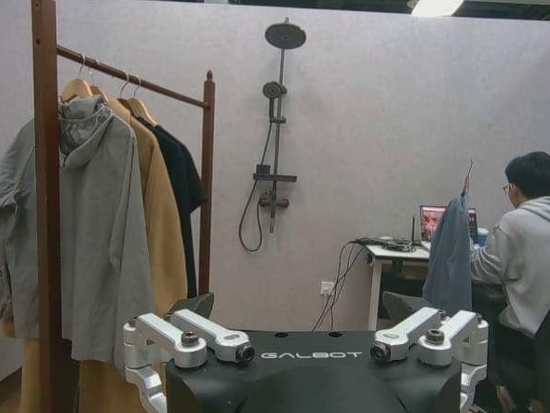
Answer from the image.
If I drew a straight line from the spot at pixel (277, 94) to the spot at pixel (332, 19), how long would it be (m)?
I'd say 0.618 m.
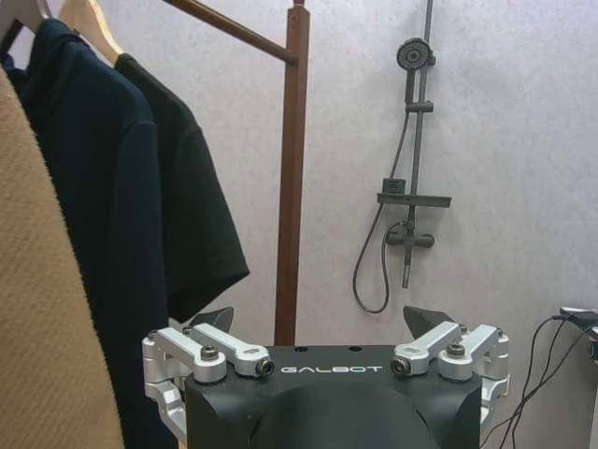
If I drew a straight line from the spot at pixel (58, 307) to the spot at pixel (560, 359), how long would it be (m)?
I'd say 1.650 m.
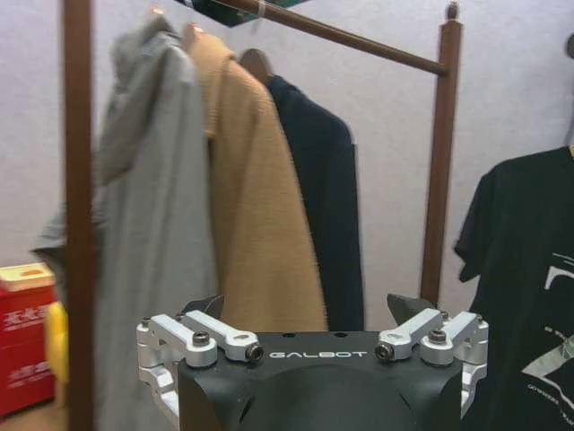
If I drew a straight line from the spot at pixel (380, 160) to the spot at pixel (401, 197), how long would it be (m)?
I'd say 0.144 m.
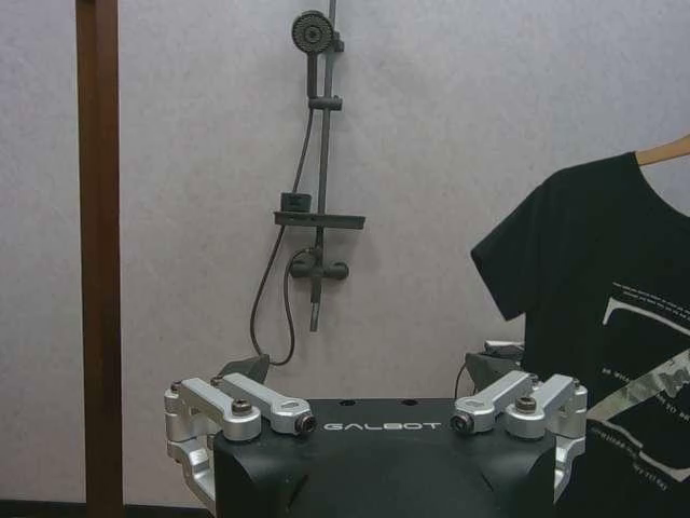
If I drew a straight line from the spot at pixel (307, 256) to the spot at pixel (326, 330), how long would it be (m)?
I'd say 0.260 m.
